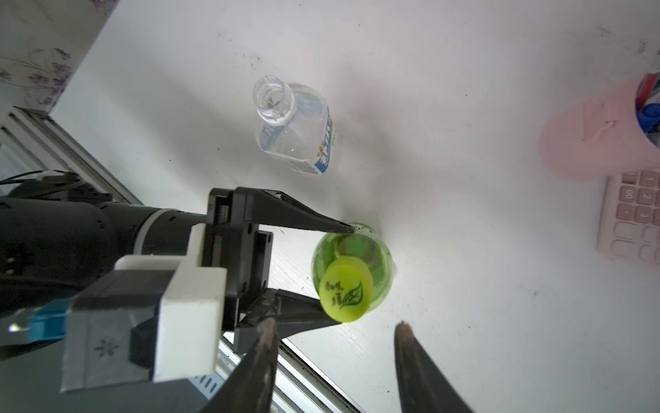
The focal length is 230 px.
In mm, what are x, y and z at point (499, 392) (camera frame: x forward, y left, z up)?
(315, -227, -238)

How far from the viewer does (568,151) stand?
29.5 centimetres

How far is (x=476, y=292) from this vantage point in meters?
0.32

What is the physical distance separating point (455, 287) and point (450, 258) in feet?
0.13

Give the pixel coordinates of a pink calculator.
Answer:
(631, 217)

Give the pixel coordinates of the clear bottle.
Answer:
(294, 128)

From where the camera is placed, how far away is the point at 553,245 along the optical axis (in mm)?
313

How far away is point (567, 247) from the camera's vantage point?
1.022 ft

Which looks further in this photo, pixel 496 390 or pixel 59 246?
pixel 496 390

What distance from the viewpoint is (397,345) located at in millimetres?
89

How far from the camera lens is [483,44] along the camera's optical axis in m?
0.34

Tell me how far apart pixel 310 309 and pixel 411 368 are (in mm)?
123

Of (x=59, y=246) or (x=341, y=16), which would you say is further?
(x=341, y=16)

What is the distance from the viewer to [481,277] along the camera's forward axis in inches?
12.75

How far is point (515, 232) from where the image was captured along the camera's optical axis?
12.61 inches

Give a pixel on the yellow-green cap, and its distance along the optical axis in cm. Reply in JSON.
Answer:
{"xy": [344, 295], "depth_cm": 12.5}

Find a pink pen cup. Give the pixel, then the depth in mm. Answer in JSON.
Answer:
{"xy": [600, 140], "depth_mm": 253}

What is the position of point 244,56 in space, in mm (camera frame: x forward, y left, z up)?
(386, 148, 232)

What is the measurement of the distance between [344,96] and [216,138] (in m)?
0.22

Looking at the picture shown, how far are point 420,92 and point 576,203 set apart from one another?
0.26 metres

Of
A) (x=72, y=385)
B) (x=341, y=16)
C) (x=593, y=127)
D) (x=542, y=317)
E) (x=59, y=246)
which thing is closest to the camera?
(x=72, y=385)
